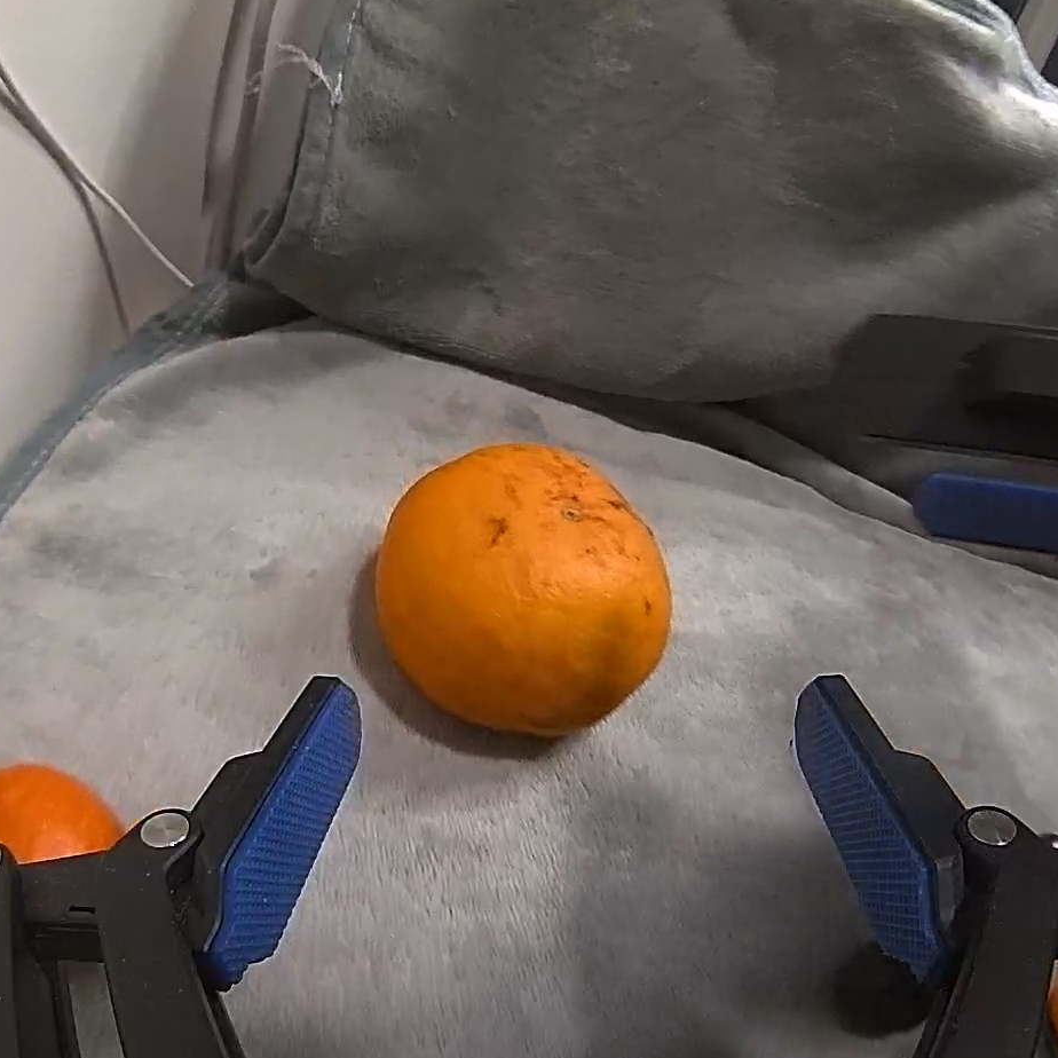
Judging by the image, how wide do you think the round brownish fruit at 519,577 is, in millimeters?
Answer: 67mm
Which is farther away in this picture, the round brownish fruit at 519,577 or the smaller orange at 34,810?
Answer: the round brownish fruit
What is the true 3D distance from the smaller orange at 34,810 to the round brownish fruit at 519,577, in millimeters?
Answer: 106mm
